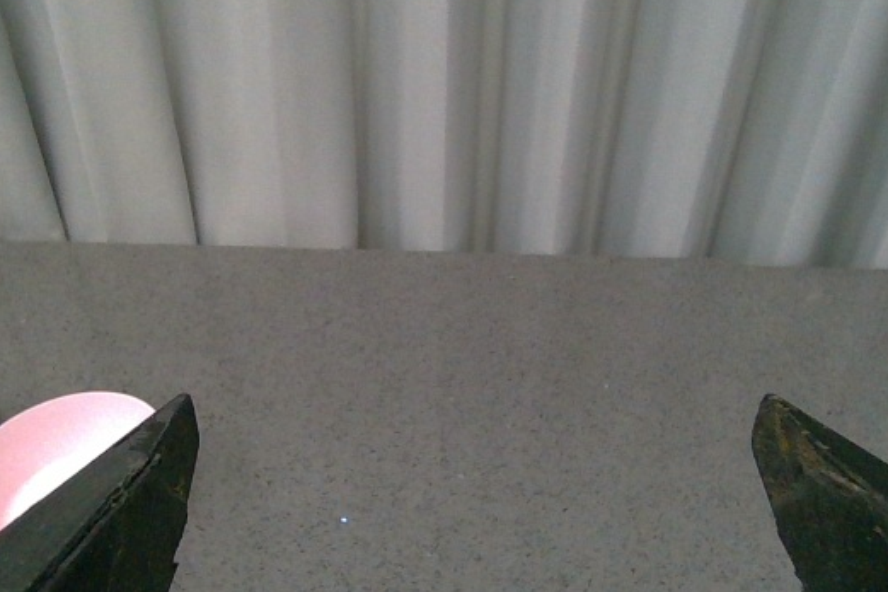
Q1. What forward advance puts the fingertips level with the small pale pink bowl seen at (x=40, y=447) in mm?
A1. 246 millimetres

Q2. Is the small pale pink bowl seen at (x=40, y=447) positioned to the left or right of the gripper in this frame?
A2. left

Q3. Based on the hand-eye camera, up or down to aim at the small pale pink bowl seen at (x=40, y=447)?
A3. down

